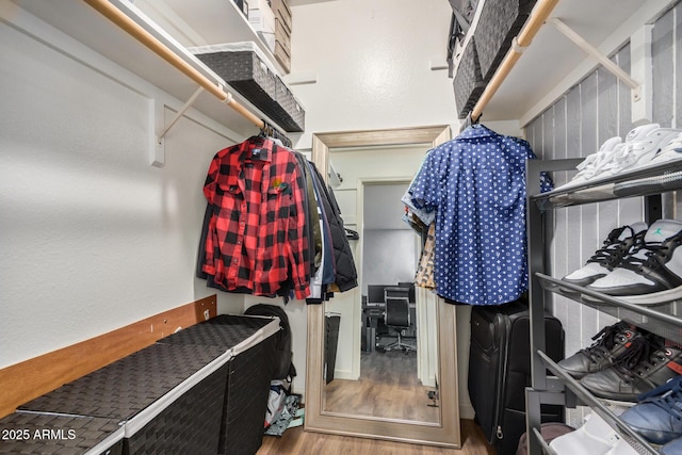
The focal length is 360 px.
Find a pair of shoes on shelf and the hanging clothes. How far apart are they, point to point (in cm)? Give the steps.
Pair of shoes on shelf: pixel (601, 351), depth ≈ 96.0 cm
Hanging clothes: pixel (476, 214), depth ≈ 154.8 cm
Difference across the image ≈ 40.5 cm
Depth difference = 154.8 − 96.0 = 58.8 cm
Total distance = √(difference across the image² + depth difference²) = √(40.5² + 58.8²) = 71.4 cm
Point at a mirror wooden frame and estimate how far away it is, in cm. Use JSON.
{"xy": [444, 327], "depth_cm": 177.8}
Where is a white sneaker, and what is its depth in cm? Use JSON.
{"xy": [609, 255], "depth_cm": 94.8}
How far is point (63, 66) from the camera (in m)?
1.072
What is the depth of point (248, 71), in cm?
138.8
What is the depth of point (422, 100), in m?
1.928
